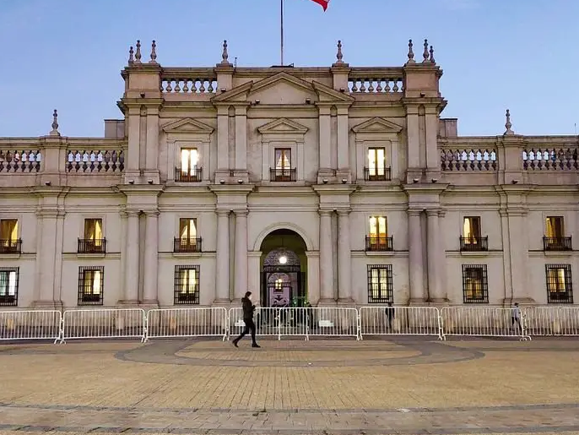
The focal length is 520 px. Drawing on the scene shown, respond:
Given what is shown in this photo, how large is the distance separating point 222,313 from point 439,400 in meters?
18.7

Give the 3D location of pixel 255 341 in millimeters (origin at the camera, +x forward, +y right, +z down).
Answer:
(18418, -1234, 4463)

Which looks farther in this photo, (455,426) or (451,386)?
(451,386)

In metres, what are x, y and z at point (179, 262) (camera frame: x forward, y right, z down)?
(29.08, -6.23, 2.54)

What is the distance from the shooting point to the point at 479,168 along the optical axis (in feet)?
100

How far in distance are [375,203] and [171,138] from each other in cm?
1239

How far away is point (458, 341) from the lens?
2085 centimetres

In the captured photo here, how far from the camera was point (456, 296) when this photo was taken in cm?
2882

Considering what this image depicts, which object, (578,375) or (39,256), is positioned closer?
(578,375)

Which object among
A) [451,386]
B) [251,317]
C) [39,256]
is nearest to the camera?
[451,386]

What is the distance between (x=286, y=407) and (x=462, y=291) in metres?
22.6

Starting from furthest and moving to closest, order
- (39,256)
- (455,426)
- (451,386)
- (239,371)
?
(39,256)
(239,371)
(451,386)
(455,426)

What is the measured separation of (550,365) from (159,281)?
68.1 feet

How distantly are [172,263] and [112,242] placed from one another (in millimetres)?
3675

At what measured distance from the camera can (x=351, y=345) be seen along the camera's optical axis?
19292 mm

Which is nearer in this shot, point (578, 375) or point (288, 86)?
point (578, 375)

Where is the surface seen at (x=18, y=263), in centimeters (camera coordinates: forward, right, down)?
(2904, -1533, 259)

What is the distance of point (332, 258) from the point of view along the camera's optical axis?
28.8 metres

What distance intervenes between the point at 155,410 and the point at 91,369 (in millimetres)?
5522

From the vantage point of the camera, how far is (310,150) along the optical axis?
99.7ft

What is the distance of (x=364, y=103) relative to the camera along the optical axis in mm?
30544

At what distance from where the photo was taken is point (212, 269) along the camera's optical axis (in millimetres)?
28957

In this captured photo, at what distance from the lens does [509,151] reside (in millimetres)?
30228
